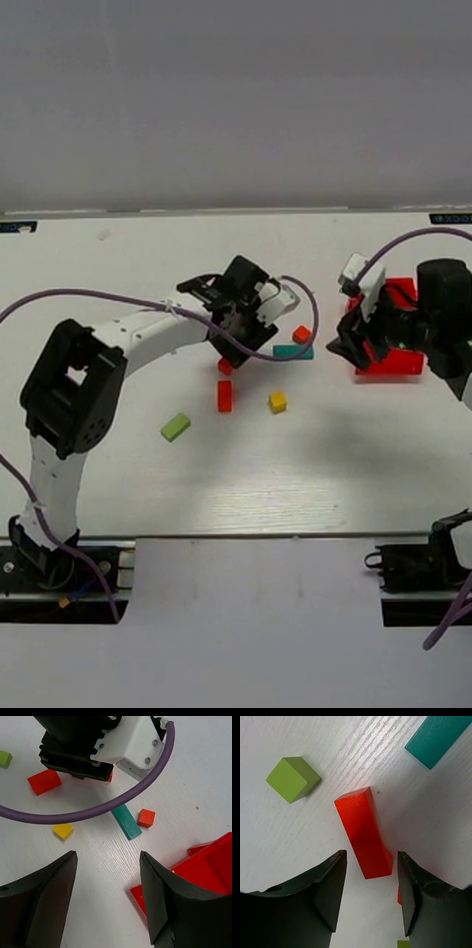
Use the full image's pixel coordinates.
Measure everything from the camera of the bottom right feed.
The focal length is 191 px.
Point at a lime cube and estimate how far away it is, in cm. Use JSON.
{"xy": [293, 779], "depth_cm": 14.1}
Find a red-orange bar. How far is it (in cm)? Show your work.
Location: (364, 832)
Endpoints: (349, 840), (379, 830)
Size in pixels = √((379 - 349)² + (840 - 830)²) = 32 px
Real size ≈ 2.6 cm
Depth = focal length × real size / size in pixels = 191 × 2.6 / 32 = 15.5 cm
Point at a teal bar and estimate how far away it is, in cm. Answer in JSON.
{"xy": [440, 735], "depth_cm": 12.7}
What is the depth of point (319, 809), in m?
0.17
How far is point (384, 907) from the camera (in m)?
0.21
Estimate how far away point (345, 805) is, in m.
0.14
